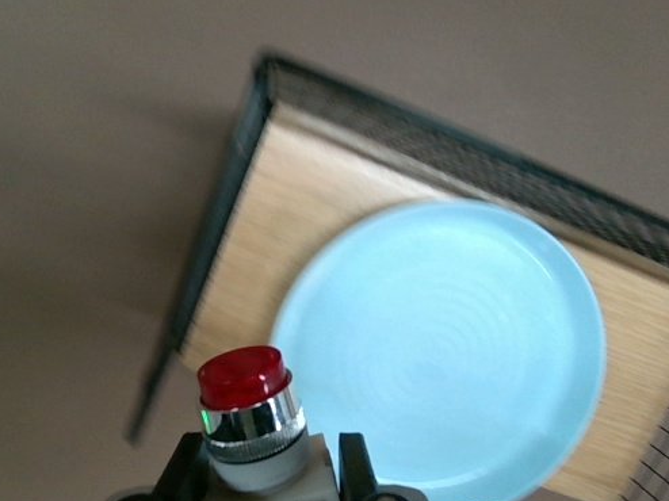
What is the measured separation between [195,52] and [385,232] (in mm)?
235

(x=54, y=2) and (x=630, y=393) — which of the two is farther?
(x=54, y=2)

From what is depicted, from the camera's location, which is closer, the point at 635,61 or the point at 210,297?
the point at 210,297

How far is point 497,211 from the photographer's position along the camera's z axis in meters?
0.276

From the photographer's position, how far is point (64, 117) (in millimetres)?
403

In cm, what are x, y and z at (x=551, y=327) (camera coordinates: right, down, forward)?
(12.2, 4.3, 30.0)

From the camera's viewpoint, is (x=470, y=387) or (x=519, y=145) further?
(x=519, y=145)

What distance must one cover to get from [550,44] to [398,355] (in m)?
0.303

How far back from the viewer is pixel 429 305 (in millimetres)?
293

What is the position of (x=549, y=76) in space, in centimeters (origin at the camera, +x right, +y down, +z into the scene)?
(17.6, -14.3, 44.3)

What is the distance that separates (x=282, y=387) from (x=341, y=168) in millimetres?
162

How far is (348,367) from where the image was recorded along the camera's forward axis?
0.960 feet

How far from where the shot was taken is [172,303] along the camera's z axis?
44.0 cm

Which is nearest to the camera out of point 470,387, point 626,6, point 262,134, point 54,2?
point 262,134

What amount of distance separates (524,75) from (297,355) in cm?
31.0

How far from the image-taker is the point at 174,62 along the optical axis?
1.332ft

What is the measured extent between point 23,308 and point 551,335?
404mm

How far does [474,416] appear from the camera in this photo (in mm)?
308

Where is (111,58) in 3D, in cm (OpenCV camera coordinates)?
(-17.3, -14.9, 40.0)

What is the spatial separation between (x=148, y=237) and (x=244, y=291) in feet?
0.604

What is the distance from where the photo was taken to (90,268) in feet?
1.398

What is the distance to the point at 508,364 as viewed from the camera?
0.999 ft

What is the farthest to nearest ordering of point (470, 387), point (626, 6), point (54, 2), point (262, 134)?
point (626, 6), point (54, 2), point (470, 387), point (262, 134)
